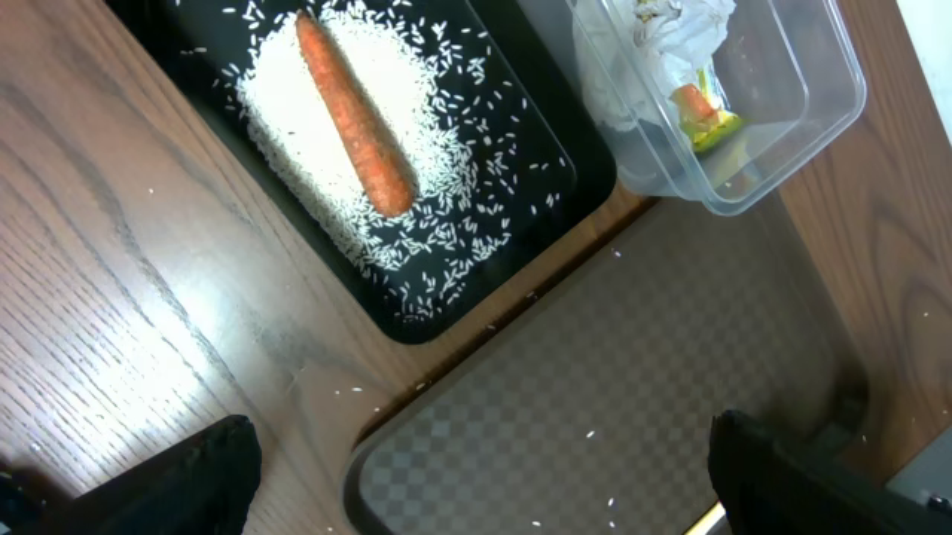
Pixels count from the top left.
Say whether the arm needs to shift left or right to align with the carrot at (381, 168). left
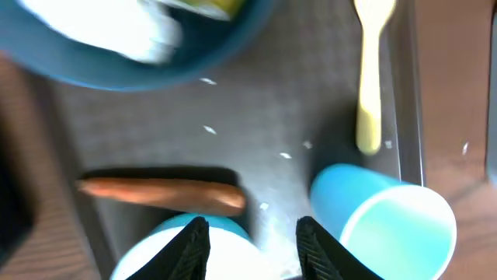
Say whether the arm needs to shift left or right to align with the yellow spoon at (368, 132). right
